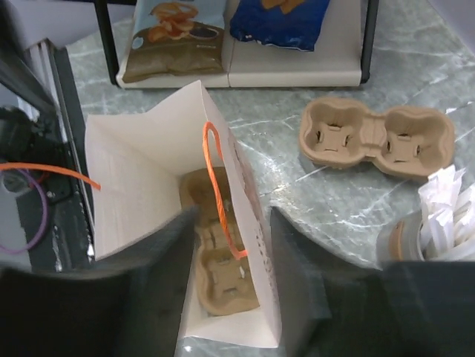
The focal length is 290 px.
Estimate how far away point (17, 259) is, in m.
0.526
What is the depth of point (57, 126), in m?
0.598
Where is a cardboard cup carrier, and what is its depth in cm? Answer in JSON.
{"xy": [408, 141], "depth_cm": 45.5}
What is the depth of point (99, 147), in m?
0.273
